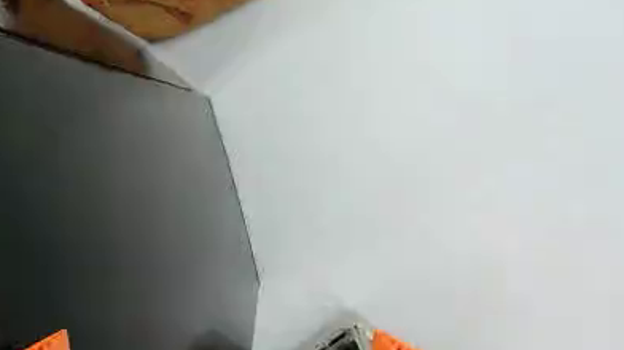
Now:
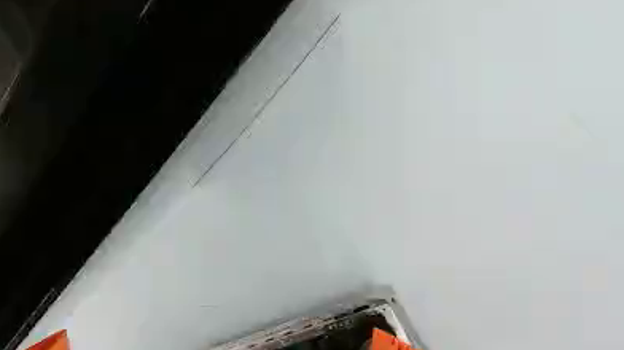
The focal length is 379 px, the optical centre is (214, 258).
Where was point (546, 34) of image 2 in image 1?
[398, 48]
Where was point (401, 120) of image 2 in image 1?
[302, 164]
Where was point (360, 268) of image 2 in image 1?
[324, 301]
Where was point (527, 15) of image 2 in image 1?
[373, 39]
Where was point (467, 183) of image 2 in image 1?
[387, 197]
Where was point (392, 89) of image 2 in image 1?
[283, 143]
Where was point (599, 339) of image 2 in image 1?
[597, 297]
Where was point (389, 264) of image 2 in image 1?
[349, 290]
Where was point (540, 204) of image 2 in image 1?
[467, 191]
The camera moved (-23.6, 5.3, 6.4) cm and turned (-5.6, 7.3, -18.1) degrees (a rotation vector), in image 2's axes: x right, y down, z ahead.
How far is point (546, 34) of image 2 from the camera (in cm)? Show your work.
Match in image 1: (398, 48)
Lens distortion: too large to triangulate
Estimated depth ≈ 71.0 cm
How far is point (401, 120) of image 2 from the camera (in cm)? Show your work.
Match in image 1: (302, 164)
Lens distortion: small
Corrected for the turn = (302, 164) rotated by (5.6, -7.3, 18.1) degrees = (285, 152)
Disparity in x = 285 - 401 = -116 px
Pixels from centre = 285 - 214 = 71 px
Depth = (focal length · move right - pixels from centre · move ahead) / disparity = (379 · (-23.6) - 71 · 6.4) / (-116) = (-8944.4 - 454.4) / (-116) = -9398.8 / (-116) = 81.0 cm
